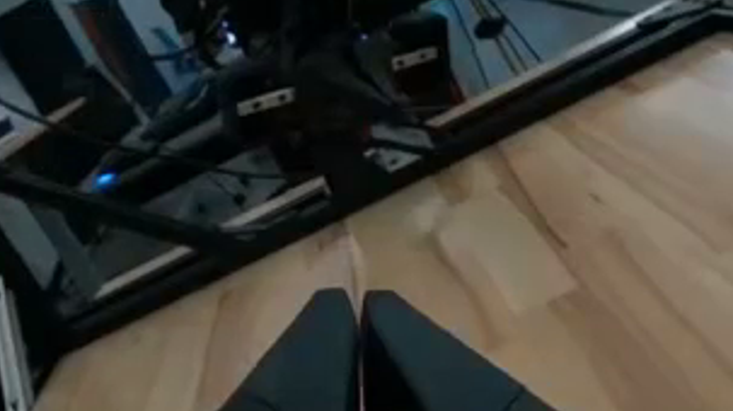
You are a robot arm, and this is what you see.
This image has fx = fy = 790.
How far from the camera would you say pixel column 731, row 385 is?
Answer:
Close to 35.3 centimetres.
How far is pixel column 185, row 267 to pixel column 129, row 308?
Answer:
The distance is about 7.2 centimetres.
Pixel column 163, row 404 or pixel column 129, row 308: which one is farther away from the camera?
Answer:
Pixel column 129, row 308 sits farther back.
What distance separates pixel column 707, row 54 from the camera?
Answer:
That's 72.2 centimetres.
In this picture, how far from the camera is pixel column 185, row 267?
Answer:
The depth is 81.4 centimetres.
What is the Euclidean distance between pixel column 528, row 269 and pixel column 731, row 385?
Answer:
About 18.2 centimetres.
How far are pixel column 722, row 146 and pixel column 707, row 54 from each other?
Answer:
They're about 19.9 centimetres apart.
